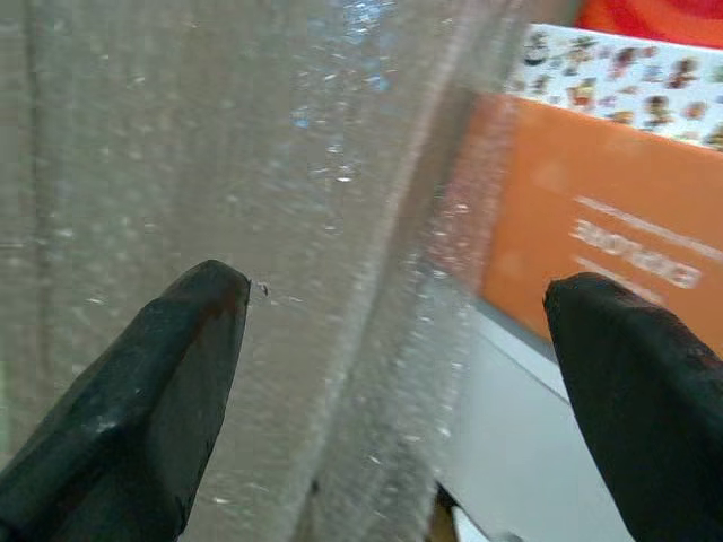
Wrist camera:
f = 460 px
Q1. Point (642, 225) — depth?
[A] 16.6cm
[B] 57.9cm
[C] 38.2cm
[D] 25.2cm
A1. D

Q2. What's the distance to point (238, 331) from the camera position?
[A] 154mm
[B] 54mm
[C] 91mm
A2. C

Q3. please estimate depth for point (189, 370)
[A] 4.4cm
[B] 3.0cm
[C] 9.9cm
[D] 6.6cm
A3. D

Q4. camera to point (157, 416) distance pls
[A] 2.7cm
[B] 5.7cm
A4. B

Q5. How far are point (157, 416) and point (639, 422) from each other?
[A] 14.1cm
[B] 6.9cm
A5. B

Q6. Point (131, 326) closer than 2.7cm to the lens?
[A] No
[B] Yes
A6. A

